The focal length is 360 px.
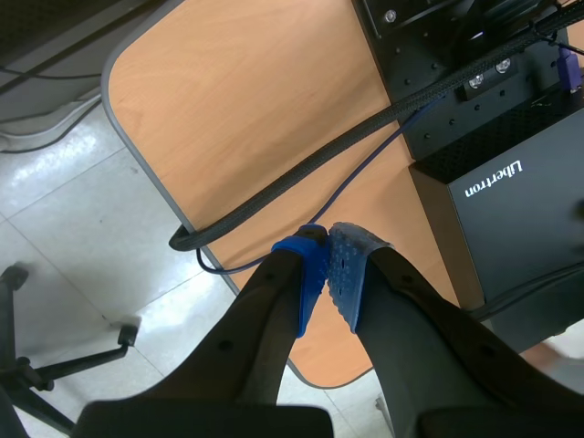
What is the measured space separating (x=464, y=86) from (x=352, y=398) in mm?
1431

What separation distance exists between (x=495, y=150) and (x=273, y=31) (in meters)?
0.228

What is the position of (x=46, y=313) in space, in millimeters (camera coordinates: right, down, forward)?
(-762, 270, 1091)

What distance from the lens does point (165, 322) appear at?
1184mm

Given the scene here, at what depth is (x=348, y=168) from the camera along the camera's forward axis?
14.79 inches

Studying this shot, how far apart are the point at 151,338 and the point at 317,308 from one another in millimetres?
961

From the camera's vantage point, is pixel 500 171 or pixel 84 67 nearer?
pixel 500 171

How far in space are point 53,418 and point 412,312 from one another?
50.90 inches

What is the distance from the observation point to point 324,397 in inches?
57.42

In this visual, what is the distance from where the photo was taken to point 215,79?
320mm

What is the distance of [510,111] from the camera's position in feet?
1.228

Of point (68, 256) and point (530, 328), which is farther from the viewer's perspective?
point (68, 256)

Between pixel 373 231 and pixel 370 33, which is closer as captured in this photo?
pixel 370 33

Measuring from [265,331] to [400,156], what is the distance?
0.343 m

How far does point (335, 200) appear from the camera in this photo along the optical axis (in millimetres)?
386

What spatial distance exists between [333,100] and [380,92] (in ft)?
0.161

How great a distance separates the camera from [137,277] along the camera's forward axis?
1.108 meters

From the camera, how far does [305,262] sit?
0.348 ft

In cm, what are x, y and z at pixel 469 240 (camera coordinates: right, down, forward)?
(16.8, 1.4, 34.3)

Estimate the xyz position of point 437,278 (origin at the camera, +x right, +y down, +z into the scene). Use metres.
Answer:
(0.179, 0.067, 0.450)

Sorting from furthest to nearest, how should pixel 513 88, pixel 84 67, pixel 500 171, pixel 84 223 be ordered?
pixel 84 223 > pixel 84 67 > pixel 513 88 > pixel 500 171

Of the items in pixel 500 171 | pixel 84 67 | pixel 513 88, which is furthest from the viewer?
pixel 84 67

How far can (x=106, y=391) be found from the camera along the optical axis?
1.235 metres
